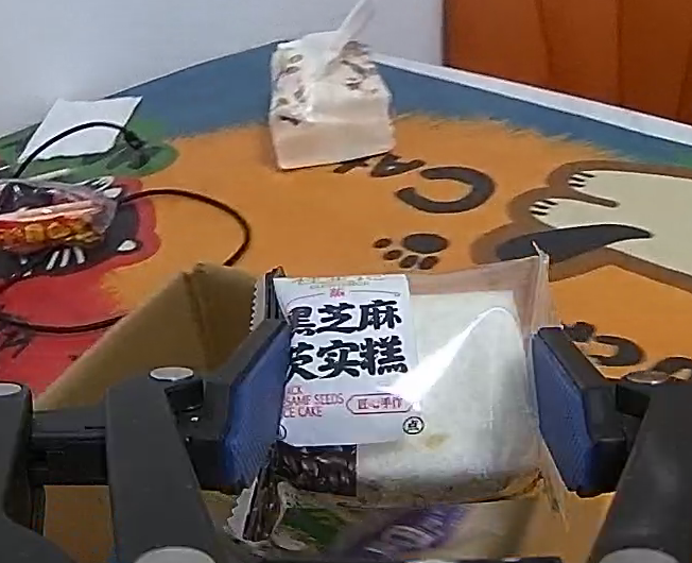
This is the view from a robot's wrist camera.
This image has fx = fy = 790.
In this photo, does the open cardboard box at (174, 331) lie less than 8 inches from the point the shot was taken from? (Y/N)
N
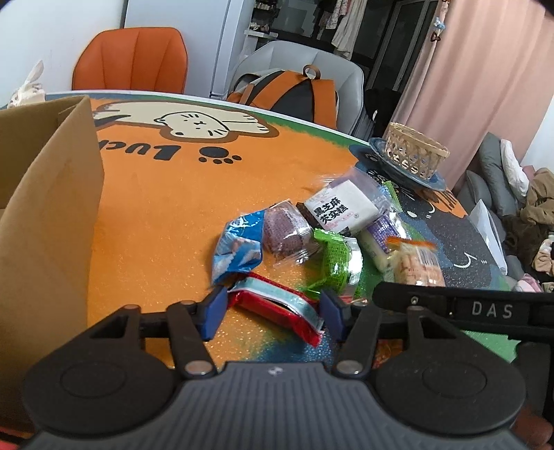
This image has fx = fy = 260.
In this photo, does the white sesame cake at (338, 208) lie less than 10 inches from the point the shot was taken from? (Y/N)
Y
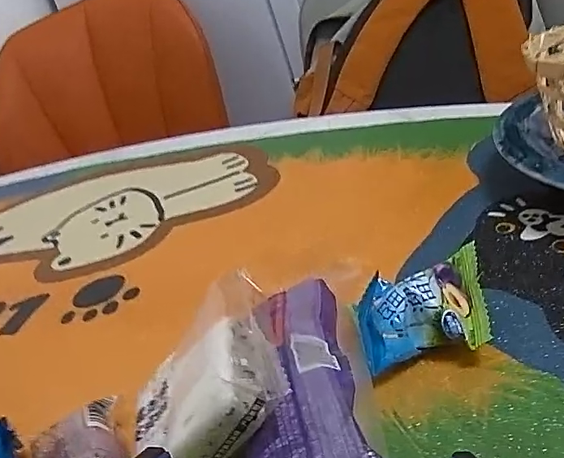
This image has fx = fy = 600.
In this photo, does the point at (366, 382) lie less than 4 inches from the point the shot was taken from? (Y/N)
N
